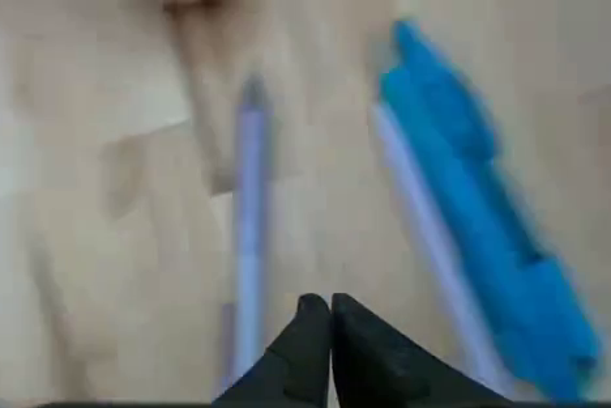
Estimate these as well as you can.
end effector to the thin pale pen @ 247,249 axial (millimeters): 50
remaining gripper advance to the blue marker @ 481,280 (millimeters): 33
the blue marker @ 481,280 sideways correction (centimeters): right by 6
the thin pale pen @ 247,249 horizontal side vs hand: left
